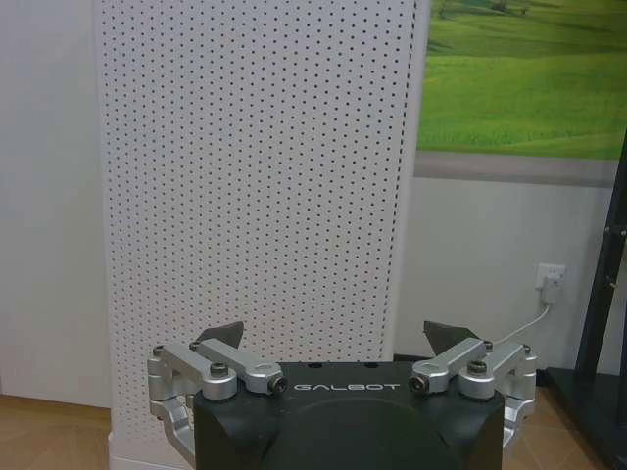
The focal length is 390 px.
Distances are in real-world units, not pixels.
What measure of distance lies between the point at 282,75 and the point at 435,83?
2.489 feet

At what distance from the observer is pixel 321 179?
2.025 feet

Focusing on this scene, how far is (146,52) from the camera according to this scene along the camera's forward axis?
2.025 ft

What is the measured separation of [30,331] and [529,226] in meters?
1.451

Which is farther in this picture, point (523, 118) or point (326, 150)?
point (523, 118)

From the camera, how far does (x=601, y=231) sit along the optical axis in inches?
47.76

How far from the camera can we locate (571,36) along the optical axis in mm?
1114

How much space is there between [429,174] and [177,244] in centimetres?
86.1

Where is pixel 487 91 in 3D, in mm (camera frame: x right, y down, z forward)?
(527, -459, 1170)

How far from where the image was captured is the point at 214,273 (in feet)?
2.215

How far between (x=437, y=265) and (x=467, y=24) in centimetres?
74.7

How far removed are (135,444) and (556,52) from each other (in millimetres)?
1489

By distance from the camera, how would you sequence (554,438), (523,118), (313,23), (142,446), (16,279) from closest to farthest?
(313,23) → (142,446) → (16,279) → (554,438) → (523,118)

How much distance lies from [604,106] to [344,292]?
1071 millimetres

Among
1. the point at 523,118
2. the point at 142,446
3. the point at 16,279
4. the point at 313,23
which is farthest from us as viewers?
the point at 523,118

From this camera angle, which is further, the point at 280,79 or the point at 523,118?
the point at 523,118

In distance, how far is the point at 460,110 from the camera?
1190 mm

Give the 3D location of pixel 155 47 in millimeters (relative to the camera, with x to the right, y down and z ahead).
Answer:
(-256, -312, 614)

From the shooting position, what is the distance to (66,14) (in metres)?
0.789

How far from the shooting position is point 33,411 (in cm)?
104.2

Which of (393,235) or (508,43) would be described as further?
(508,43)

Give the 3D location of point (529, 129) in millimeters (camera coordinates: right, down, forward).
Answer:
(660, -344, 1178)

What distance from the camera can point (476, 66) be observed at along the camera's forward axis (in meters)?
1.160
